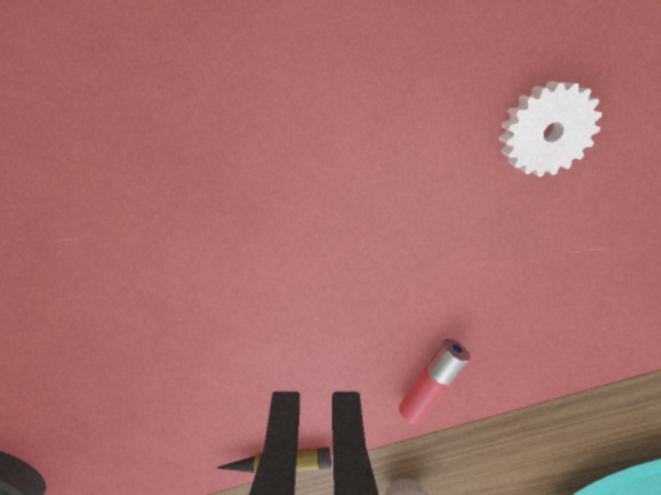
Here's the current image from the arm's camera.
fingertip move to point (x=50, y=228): 14 cm to the left / 1 cm up / 11 cm forward
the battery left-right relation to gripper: right
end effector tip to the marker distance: 21 cm
